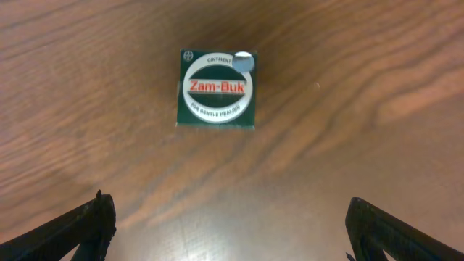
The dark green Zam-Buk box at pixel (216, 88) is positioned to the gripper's left.
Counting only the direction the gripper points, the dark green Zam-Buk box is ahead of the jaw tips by 11.2 centimeters.
